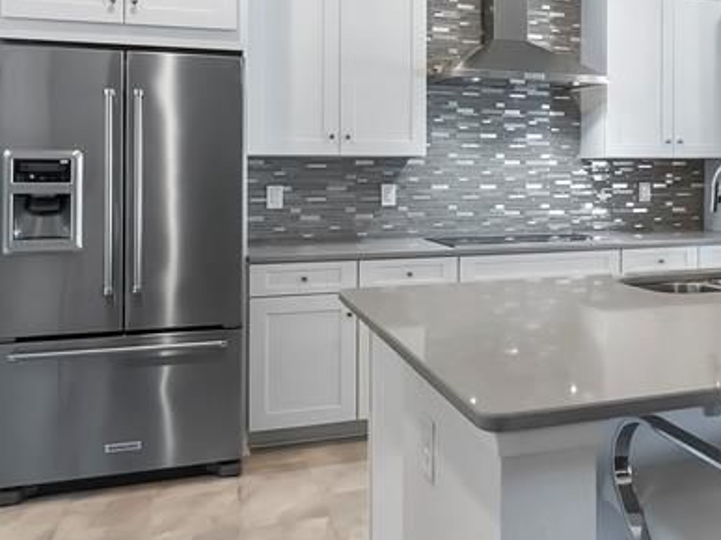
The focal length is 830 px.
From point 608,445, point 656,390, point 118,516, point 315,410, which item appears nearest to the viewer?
point 656,390

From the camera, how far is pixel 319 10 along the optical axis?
3.99 meters

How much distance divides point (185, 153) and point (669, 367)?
98.1 inches

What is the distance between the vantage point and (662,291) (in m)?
2.28

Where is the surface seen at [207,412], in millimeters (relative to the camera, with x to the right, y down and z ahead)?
(-588, 574, 3570)

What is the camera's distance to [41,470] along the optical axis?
3.48 meters

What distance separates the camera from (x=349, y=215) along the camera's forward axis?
14.6 ft

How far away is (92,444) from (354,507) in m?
1.08

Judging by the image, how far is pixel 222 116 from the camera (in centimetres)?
348

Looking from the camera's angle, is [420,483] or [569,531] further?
[420,483]

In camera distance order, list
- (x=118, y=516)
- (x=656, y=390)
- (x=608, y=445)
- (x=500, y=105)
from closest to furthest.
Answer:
(x=656, y=390), (x=608, y=445), (x=118, y=516), (x=500, y=105)

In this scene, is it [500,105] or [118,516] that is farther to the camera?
[500,105]

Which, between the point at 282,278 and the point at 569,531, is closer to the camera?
the point at 569,531

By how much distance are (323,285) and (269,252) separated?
29cm

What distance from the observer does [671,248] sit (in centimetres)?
421

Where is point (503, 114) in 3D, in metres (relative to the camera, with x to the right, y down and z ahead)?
(0.83, -0.89, 4.58)

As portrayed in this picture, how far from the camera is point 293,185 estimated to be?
4.38 metres

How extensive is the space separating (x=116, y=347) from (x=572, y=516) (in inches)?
98.1

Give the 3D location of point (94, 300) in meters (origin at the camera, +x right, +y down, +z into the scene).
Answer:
(-1.00, 0.11, 3.46)

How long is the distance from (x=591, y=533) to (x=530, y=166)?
3.50 m

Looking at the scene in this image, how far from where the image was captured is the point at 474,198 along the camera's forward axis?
15.1 feet

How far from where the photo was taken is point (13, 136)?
335 cm

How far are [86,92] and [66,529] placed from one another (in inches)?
63.4
